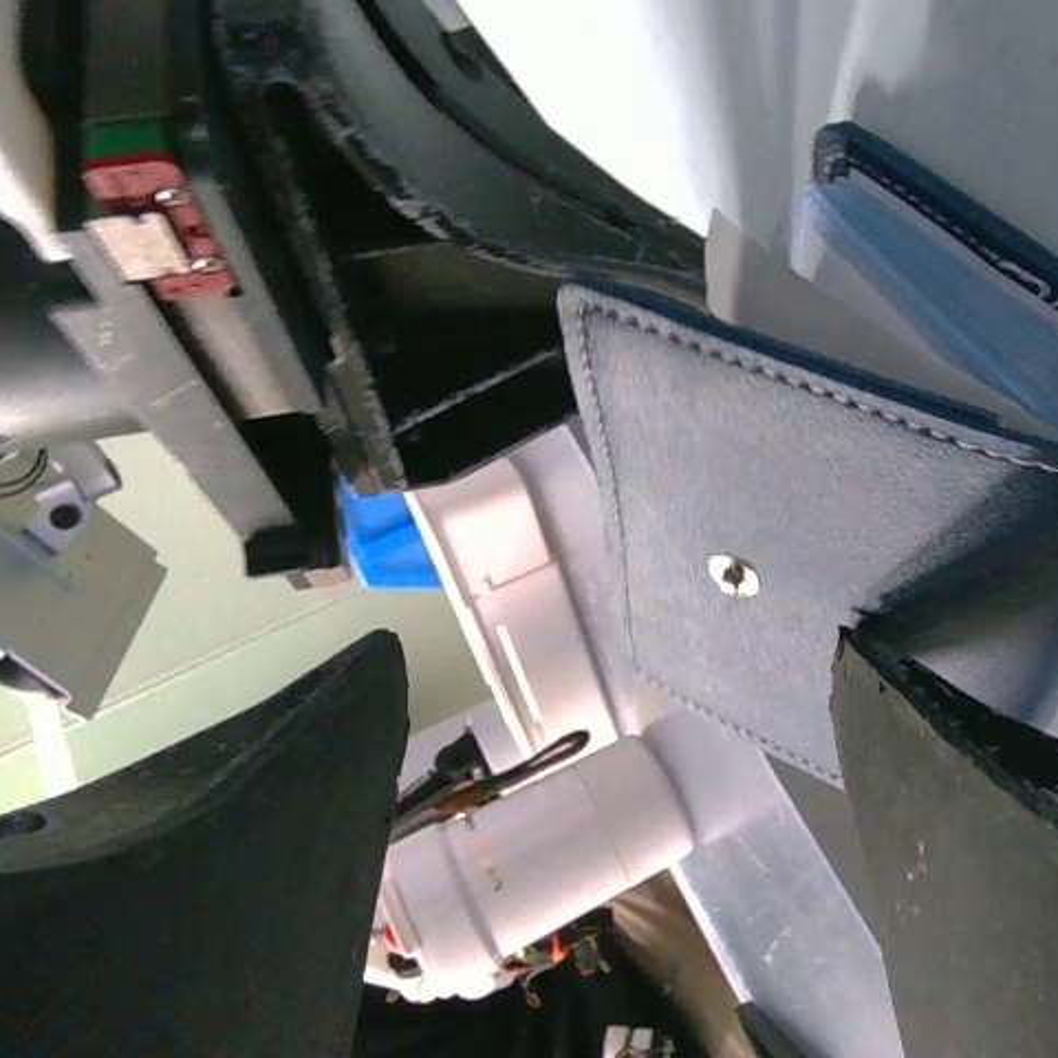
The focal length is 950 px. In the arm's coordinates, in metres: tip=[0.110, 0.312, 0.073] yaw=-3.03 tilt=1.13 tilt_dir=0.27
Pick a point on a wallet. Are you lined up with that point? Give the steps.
Wallet: at (898, 430)
Spot straight below the gripper: (705, 604)
Offset right in the image ≈ 0.010 m
Offset up in the image ≈ 0.048 m
Image right, in the arm's axes = (cos(yaw), sin(yaw)) = (cos(-3.03), sin(-3.03)) = (-0.994, -0.111)
Image up, in the arm's axes = (-sin(yaw), cos(yaw)) = (0.111, -0.994)
Move = offset right × image right + offset up × image up = 0.010 × (-0.994, -0.111) + 0.048 × (0.111, -0.994) = (-0.005, -0.049) m
Goal = tip + move = (0.110, 0.312) + (-0.005, -0.049) = (0.105, 0.263) m
Length of the move = √((-0.005)² + (-0.049)²) = 0.049 m
Lined up (within 0.02 m)? 0.049 ≥ 0.02, so no
